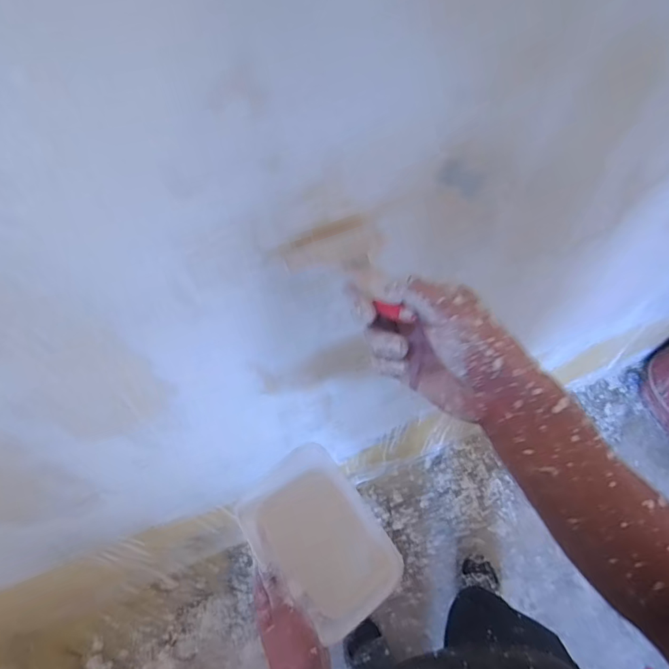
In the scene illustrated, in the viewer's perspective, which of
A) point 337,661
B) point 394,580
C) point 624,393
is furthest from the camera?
point 624,393

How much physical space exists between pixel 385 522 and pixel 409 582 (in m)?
0.160

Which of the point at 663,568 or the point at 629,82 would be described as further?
the point at 629,82

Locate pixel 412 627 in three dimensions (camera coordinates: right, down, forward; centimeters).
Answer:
(19.7, 74.4, 121.7)

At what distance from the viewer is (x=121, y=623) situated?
125.6 cm

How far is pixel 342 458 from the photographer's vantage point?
3.684 feet

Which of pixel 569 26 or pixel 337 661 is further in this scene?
pixel 569 26

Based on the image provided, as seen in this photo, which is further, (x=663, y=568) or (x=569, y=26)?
(x=569, y=26)

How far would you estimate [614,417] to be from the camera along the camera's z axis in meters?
1.519

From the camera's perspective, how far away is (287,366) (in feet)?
2.152

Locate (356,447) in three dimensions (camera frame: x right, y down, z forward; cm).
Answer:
(5.2, 26.6, 113.6)

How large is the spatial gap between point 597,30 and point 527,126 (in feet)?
1.118

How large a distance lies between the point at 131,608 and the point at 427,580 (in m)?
0.789

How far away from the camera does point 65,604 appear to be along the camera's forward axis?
4.001 ft

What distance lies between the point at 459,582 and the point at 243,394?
945mm

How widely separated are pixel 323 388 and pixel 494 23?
4.910 ft

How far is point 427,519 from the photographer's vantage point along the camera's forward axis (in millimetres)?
1392

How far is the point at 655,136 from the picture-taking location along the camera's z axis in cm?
121.2

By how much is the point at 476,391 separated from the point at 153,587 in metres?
1.295

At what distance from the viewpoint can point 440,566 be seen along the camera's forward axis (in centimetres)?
131.4

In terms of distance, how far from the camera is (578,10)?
1.301 metres

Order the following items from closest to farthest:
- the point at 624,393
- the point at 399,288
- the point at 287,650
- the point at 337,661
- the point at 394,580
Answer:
1. the point at 399,288
2. the point at 287,650
3. the point at 394,580
4. the point at 337,661
5. the point at 624,393

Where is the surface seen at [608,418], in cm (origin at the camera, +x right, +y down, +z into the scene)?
(86.9, 26.7, 152.5)
